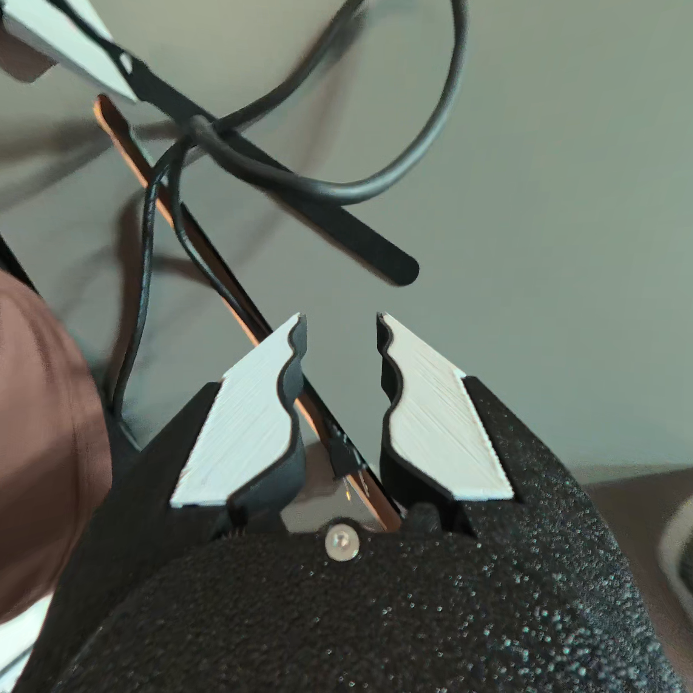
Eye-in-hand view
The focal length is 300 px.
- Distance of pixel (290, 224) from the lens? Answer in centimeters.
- About 21.3cm.
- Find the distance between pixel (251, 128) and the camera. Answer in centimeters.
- Pixel (251, 128) sits about 21.2cm away.
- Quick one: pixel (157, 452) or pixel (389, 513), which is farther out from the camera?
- Pixel (389, 513) is deeper.
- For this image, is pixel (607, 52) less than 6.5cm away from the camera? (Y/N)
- N
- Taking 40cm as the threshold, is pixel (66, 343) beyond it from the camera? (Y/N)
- N
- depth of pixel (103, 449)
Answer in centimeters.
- Depth: 24.3cm.
